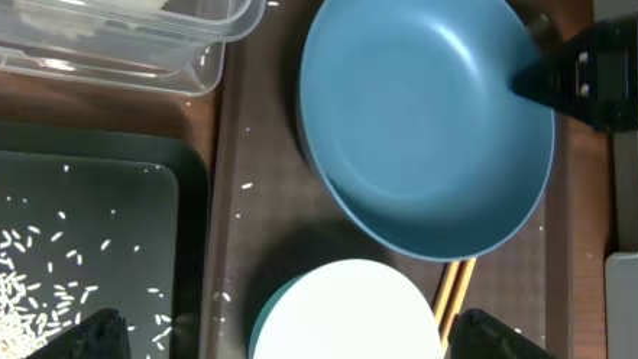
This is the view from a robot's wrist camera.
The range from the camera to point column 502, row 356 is eight centimetres.
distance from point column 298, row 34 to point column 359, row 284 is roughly seventeen centimetres
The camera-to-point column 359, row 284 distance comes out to thirty centimetres.
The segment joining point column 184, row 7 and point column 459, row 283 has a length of twenty-seven centimetres.
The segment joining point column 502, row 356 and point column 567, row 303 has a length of thirty-seven centimetres.
